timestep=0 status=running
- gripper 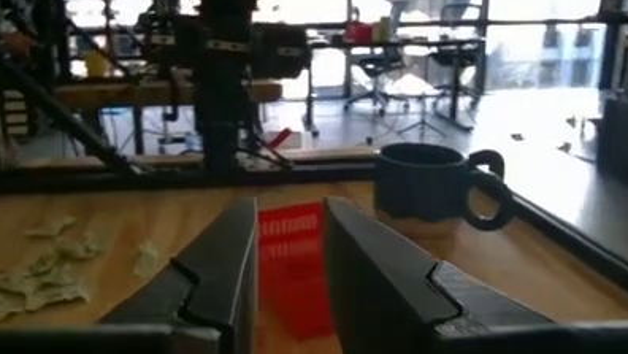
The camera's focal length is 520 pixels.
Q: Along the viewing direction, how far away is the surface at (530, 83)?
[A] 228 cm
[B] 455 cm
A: [B] 455 cm
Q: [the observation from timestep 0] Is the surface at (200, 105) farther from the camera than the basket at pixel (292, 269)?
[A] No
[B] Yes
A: [B] Yes
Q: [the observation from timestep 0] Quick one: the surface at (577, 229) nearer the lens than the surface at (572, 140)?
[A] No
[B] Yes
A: [B] Yes
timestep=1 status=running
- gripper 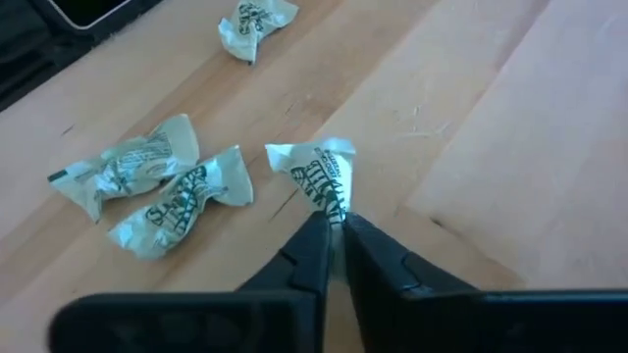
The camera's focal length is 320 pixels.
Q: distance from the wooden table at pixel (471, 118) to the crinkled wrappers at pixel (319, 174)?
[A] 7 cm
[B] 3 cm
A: [A] 7 cm
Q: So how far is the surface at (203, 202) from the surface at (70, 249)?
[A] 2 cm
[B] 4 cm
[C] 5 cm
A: [C] 5 cm
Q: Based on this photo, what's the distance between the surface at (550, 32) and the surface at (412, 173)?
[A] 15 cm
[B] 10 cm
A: [B] 10 cm
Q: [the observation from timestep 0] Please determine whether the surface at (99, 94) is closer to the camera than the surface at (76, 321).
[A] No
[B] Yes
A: [A] No
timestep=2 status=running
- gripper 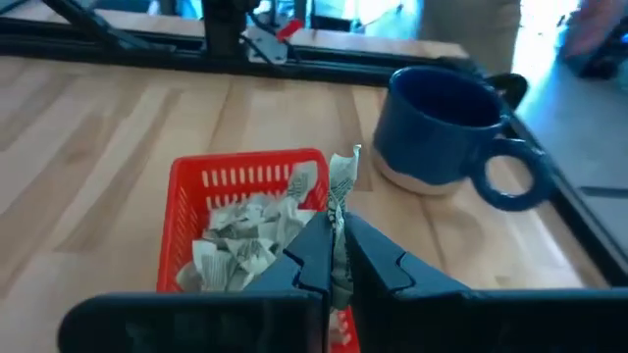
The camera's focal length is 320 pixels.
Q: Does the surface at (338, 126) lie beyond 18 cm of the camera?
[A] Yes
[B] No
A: [A] Yes
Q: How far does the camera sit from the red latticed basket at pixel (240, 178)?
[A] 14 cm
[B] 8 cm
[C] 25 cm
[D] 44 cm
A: [C] 25 cm
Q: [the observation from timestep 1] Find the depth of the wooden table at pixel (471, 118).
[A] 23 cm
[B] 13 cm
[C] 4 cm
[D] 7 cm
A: [B] 13 cm
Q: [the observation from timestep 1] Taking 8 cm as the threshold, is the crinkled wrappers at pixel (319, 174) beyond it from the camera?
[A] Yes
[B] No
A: [A] Yes
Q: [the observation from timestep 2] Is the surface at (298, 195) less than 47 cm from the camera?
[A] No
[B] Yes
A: [B] Yes
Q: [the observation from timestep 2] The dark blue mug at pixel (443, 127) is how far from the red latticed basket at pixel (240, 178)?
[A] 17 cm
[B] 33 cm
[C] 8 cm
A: [A] 17 cm
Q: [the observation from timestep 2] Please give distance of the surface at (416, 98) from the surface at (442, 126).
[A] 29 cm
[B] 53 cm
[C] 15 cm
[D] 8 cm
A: [D] 8 cm
